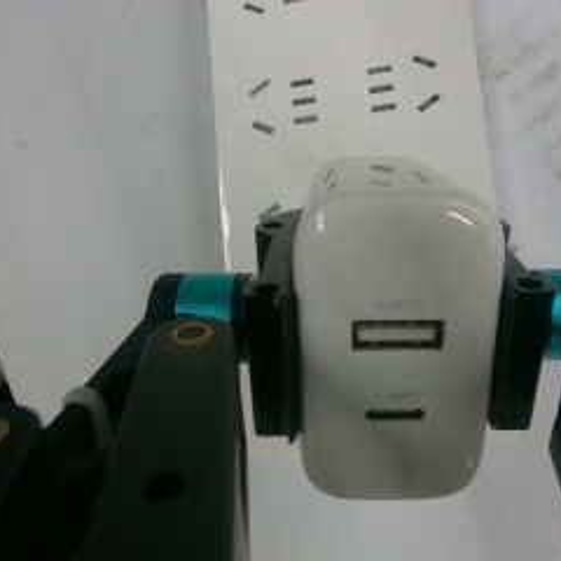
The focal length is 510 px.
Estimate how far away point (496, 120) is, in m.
0.18
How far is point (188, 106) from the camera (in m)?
0.20
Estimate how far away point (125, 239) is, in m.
0.20
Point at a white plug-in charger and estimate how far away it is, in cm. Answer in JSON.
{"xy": [400, 239], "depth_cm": 8.1}
